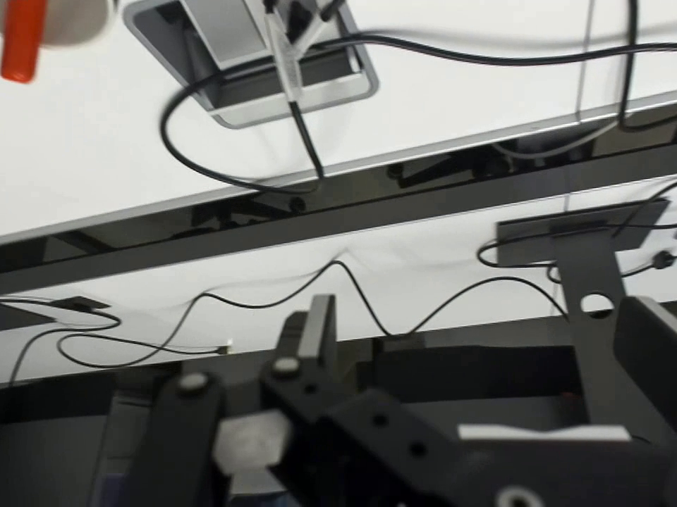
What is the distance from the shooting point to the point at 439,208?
0.712 m

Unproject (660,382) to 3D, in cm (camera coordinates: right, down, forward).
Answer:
(8.6, 3.4, 13.2)

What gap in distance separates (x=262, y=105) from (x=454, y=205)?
12.81 inches

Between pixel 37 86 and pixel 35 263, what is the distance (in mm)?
514

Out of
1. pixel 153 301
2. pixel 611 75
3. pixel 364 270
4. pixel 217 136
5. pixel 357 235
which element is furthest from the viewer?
pixel 153 301

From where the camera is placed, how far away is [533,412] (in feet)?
2.309

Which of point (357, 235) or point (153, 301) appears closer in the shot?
point (357, 235)

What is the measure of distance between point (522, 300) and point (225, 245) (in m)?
0.656

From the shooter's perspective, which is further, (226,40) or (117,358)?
(117,358)

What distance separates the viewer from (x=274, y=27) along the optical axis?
358mm

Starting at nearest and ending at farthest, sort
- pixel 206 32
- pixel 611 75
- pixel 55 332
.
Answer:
pixel 206 32
pixel 611 75
pixel 55 332

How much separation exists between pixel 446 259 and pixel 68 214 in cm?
55.7

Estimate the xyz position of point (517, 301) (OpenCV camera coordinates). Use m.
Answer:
(0.394, 0.105, 1.114)

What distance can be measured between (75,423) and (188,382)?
3.178 ft

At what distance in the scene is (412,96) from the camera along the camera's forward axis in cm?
47.9

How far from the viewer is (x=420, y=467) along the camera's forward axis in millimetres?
80

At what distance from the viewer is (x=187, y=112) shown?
1.619 ft

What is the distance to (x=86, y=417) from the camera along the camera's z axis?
938mm

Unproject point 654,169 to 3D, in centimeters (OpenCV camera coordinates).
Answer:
(39.7, -10.6, 62.1)

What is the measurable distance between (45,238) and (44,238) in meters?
0.059

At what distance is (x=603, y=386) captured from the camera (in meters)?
0.636

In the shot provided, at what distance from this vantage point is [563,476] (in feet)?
0.275
